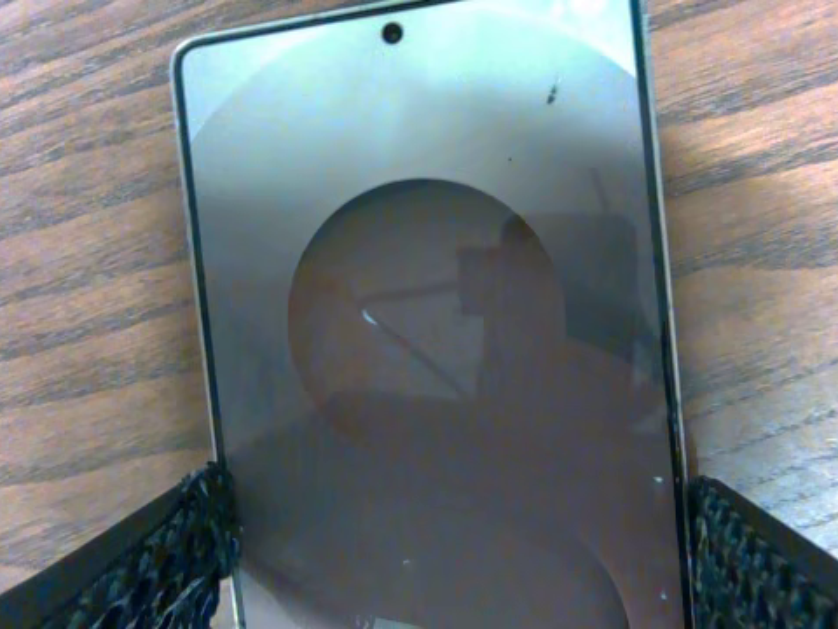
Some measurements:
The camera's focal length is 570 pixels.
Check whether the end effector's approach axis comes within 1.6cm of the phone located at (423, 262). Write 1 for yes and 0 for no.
0

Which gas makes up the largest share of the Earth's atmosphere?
Nitrogen makes up the largest share of the Earth's atmosphere.

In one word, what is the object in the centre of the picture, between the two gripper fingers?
Phone

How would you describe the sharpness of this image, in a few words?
Somewhat soft and grainy

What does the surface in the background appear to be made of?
Wood or wood-effect laminate

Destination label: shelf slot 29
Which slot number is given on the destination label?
The destination label gives slot number 29.

